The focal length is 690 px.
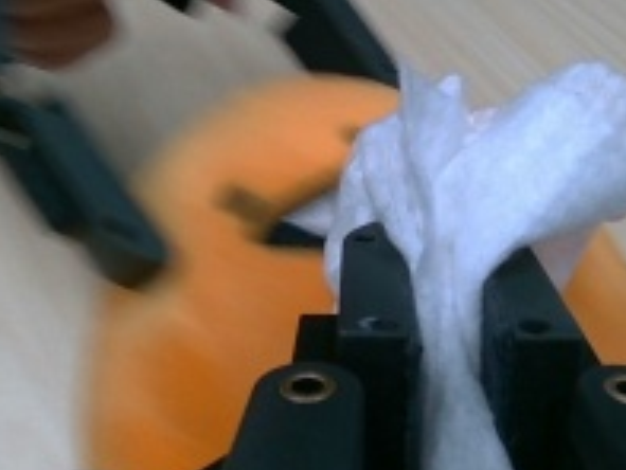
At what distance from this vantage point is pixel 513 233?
8.9cm

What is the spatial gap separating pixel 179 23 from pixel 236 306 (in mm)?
253

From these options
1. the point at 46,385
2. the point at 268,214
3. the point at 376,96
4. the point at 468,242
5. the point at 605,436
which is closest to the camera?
the point at 605,436

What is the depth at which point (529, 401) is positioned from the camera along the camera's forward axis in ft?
0.24

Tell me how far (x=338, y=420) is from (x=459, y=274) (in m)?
0.03

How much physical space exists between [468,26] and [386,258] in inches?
10.67

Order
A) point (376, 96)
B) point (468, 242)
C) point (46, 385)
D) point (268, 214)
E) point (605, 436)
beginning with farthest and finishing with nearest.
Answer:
point (46, 385), point (376, 96), point (268, 214), point (468, 242), point (605, 436)

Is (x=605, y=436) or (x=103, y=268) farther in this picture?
(x=103, y=268)

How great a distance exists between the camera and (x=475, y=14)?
338mm

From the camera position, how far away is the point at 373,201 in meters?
0.10

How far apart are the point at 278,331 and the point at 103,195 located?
44mm

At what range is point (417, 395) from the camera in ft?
0.26

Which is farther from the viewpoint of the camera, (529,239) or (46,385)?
(46,385)

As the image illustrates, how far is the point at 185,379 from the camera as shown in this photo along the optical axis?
9.8cm

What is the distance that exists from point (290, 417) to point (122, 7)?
1.010ft

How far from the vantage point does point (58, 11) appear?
0.612 feet

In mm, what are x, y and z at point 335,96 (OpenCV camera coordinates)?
(5, -28, 141)

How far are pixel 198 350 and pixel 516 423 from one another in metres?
0.05

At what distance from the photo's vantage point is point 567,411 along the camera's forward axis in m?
0.07

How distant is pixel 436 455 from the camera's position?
0.257 feet

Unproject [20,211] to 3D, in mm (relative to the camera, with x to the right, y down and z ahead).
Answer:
(-103, -8, 251)

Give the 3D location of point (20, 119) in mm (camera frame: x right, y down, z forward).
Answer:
(-53, -21, 129)

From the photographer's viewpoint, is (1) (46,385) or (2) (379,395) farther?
(1) (46,385)
